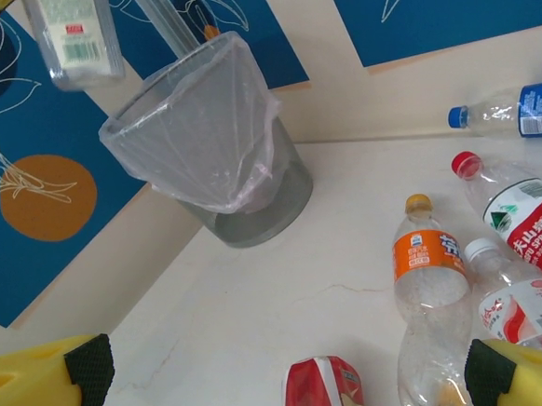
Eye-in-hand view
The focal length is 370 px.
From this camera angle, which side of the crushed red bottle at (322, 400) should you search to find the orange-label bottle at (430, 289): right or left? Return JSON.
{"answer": "right"}
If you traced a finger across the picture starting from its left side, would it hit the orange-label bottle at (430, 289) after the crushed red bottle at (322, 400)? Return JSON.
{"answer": "yes"}
